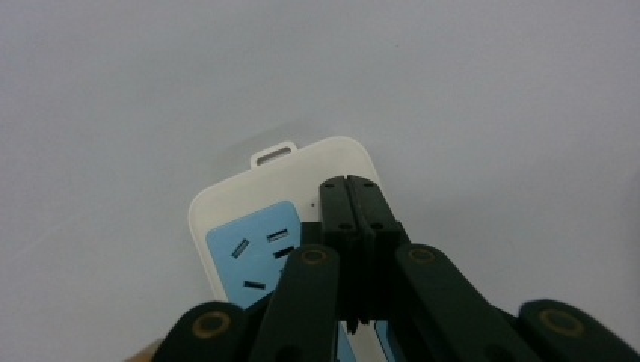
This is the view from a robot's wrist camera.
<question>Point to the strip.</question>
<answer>column 249, row 219</answer>
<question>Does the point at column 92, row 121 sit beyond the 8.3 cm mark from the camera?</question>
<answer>yes</answer>
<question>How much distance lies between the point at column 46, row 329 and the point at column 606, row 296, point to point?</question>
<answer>About 24.9 cm apart.</answer>
